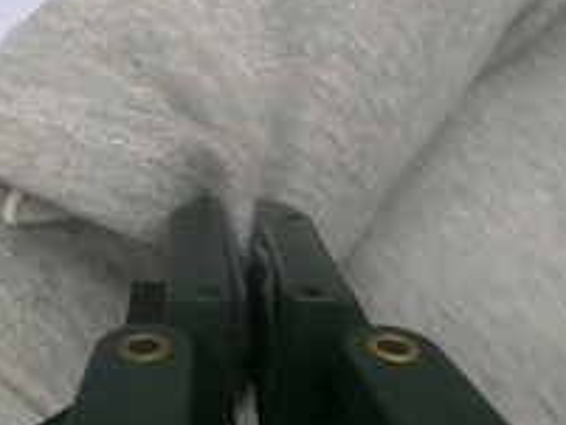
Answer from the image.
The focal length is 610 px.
**What's the z-distance of pixel (x=547, y=74) from the camera? Use a full sentence.**
Pixel (x=547, y=74) is at a depth of 19.4 centimetres.

**For this image, determine the depth of pixel (x=392, y=29). Use a full sentence.**
In camera coordinates, pixel (x=392, y=29) has a depth of 15.0 centimetres.

**What distance separates pixel (x=294, y=136) from the camera? Use a full sentence.**
The estimated depth of pixel (x=294, y=136) from the camera is 13.2 centimetres.

**Find the distance between pixel (x=466, y=32) and the camera. Use a full sentence.**
Looking through the camera, pixel (x=466, y=32) is about 16.4 centimetres away.

**Could you tell me how far apart pixel (x=547, y=74) and pixel (x=404, y=285) really are? Use a full sentence.**
Pixel (x=547, y=74) and pixel (x=404, y=285) sit about 8.6 centimetres from each other.

